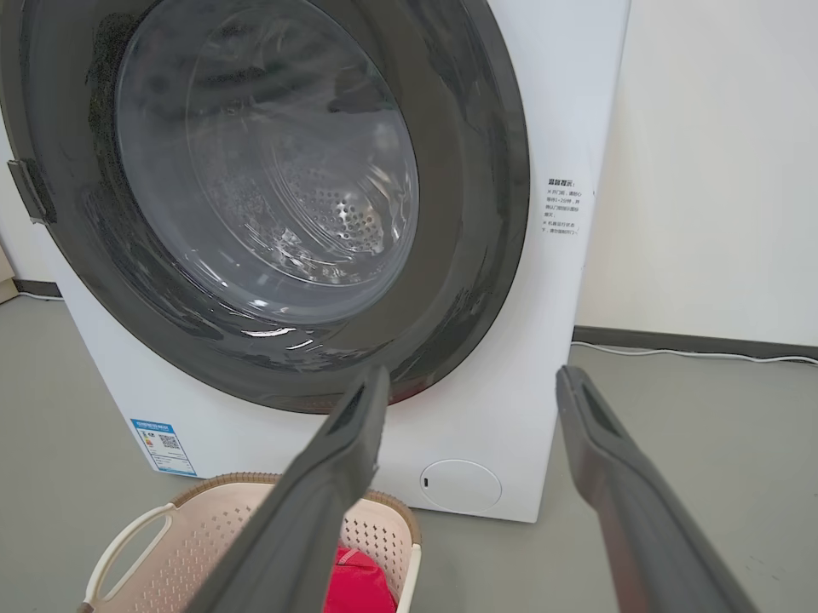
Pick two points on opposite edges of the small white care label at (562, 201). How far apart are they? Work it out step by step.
True size ≈ 4.9 cm
Opposite edges: (560, 235), (565, 178)
Apparent size = √((565 − 560)² + (235 − 178)²) = 57 px
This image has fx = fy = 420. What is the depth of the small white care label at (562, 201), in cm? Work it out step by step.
Depth = focal length × true size / apparent size = 420 × 4.9 / 57 = 36.1 cm
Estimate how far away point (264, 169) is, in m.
0.416
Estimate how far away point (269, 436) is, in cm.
55.5
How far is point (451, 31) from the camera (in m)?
0.268
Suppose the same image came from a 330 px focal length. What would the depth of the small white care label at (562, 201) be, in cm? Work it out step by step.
Depth = focal length × true size / apparent size = 330 × 4.9 / 57 = 28.4 cm
